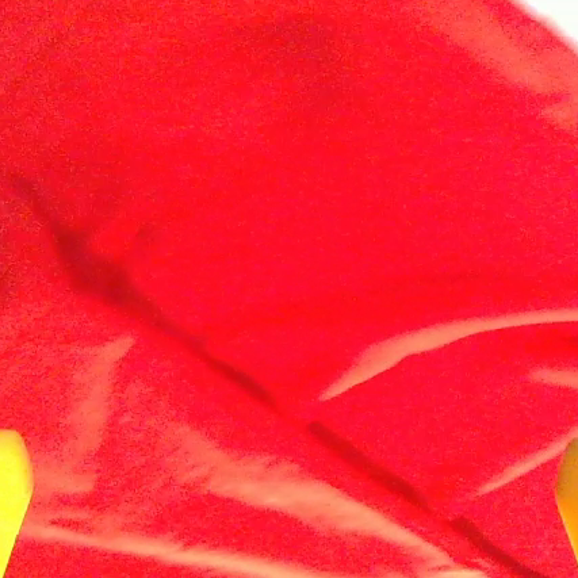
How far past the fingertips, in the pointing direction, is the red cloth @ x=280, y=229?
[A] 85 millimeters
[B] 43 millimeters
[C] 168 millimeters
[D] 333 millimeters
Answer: A
